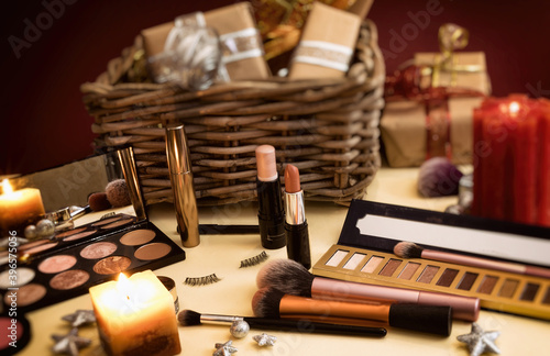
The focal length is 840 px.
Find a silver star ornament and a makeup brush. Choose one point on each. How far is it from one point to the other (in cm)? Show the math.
Silver star ornament: at (80, 318), depth ≈ 70.3 cm
Makeup brush: at (355, 290), depth ≈ 70.0 cm
Difference in the image plane ≈ 23.1 cm
Depth difference = 70.3 − 70.0 = 0.3 cm
Straight-line distance = √(difference in the image plane² + depth difference²) = √(23.1² + 0.3²) = 23.1 cm
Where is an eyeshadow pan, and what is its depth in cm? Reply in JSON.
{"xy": [28, 295], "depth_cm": 73.4}
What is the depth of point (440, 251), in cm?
72.5
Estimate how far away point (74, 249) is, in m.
0.80
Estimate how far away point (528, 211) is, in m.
0.64
